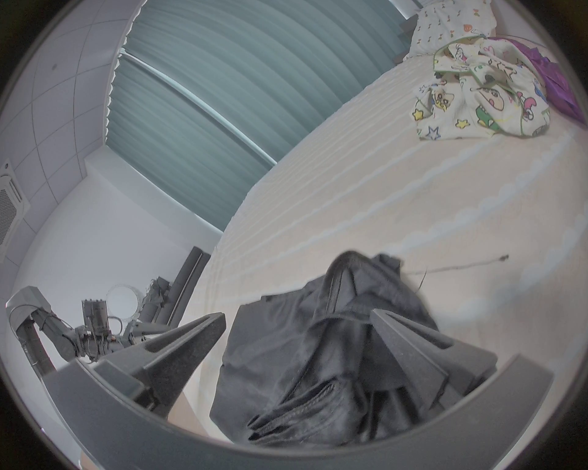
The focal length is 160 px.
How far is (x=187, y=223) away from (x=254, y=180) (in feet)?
4.259

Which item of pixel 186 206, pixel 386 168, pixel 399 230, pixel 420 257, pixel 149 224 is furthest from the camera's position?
pixel 186 206

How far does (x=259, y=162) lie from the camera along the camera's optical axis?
156.8cm

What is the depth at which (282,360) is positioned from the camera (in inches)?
5.81

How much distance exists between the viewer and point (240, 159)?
5.111ft

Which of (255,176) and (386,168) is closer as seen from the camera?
(386,168)

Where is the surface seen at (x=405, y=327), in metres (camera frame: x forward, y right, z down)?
(0.062, 0.055, 0.046)

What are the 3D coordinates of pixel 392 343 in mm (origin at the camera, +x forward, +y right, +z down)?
(65, 51, 56)

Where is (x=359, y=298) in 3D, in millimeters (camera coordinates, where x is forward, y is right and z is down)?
(122, 54, 53)

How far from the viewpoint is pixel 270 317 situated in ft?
0.657

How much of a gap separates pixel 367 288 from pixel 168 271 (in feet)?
8.250

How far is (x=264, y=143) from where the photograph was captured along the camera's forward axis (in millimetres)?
1407

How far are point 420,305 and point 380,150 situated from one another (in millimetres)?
287

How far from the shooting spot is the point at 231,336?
0.245 meters

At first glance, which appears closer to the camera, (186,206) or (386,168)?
(386,168)

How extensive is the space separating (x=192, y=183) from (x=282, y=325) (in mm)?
2278

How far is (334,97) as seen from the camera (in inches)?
40.36

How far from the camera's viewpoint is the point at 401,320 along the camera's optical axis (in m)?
0.069

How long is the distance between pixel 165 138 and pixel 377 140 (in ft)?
7.285

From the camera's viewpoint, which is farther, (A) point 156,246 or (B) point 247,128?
(A) point 156,246

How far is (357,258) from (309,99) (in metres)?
1.467

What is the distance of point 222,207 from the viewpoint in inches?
83.54

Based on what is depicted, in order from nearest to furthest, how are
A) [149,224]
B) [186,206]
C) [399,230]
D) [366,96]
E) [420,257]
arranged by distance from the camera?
1. [420,257]
2. [399,230]
3. [366,96]
4. [149,224]
5. [186,206]
